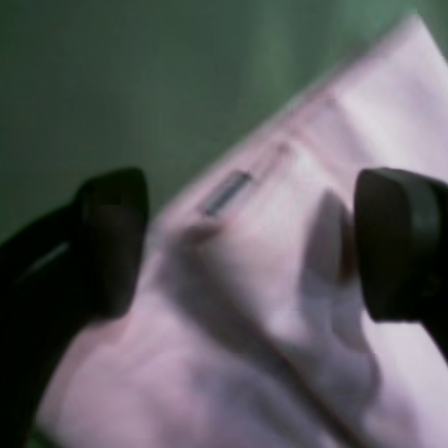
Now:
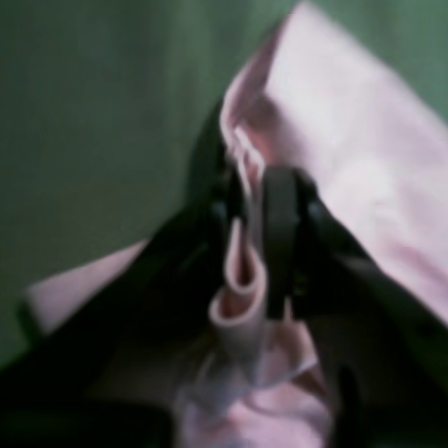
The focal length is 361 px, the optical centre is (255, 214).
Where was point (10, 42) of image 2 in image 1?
[91, 33]
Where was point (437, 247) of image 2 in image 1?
out of view
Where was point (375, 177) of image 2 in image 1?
hidden
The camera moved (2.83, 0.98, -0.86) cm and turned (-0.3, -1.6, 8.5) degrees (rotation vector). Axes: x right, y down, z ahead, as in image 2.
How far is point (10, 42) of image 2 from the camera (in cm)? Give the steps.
Same point in image 1: (91, 33)
Lens distortion: small
Without the rotation = (91, 33) rotated by (0.3, 1.6, -8.5) degrees = (78, 58)
Shift in x = 78 - 10 = 68 px
Pixels from centre = 78 - 255 = -177 px
Depth = (focal length * move right - pixels from centre * move ahead) / shift = (361 * 2.83 - (-177) * (-0.86)) / 68 = (1021.63 - 152.22) / 68 = 869.41 / 68 = 12.8 cm
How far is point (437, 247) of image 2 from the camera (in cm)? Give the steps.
Same point in image 1: out of view, so can't triangulate
Estimated depth: about 14.4 cm
